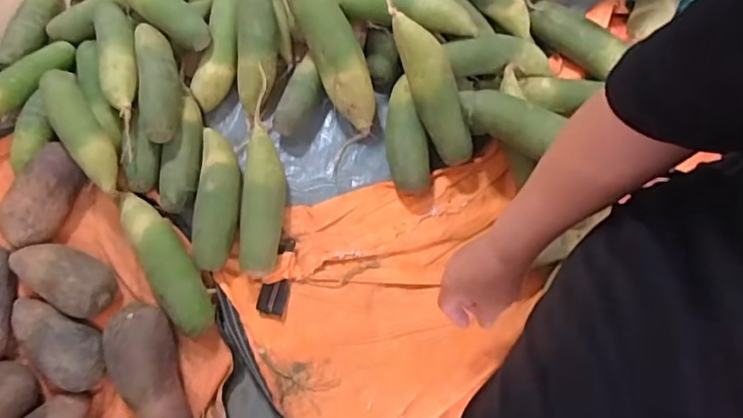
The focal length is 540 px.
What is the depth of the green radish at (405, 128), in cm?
76.6
